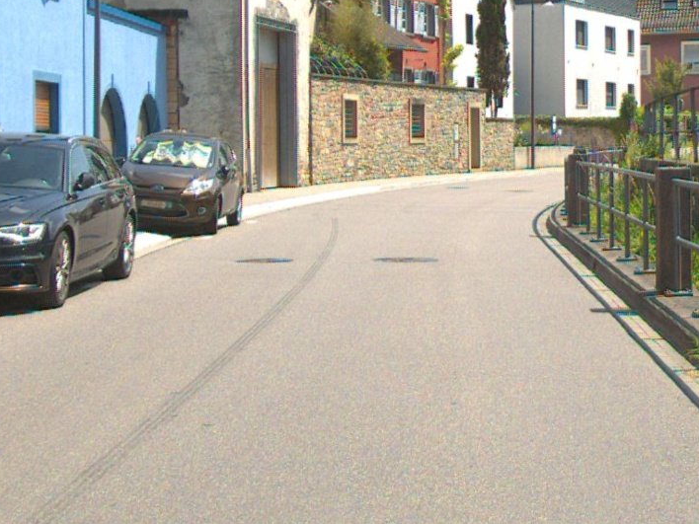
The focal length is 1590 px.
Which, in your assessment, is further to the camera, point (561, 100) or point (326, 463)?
point (561, 100)

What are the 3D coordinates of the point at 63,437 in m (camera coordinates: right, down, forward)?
(-1.44, 0.84, 8.40)

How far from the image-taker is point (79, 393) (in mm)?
9899

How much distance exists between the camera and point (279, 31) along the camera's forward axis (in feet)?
138

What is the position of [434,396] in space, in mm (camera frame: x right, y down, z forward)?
(516, 763, 9625)

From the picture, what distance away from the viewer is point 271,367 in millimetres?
10846

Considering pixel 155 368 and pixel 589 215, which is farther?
pixel 589 215

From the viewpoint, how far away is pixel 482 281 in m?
17.4

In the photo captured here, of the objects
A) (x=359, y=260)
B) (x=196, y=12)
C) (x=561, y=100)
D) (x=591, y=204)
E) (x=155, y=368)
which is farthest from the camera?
(x=561, y=100)

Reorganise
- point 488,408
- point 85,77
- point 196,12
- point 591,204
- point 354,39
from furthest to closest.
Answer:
point 354,39 > point 196,12 > point 85,77 > point 591,204 > point 488,408

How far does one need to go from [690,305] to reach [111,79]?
21.9m

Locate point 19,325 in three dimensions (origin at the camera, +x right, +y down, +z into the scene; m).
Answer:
(-2.64, 0.47, 13.28)

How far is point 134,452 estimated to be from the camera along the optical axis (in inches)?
318

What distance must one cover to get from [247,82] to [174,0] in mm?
2583

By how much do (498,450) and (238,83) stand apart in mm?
31349

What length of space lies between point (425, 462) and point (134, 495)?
4.65 ft

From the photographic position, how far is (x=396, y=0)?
5714 centimetres

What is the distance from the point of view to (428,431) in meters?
8.48

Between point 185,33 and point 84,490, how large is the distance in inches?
1276

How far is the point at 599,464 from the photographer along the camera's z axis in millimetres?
7731

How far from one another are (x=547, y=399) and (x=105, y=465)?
2876 millimetres

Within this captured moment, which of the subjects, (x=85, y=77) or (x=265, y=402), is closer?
(x=265, y=402)

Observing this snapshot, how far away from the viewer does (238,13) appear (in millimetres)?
38635
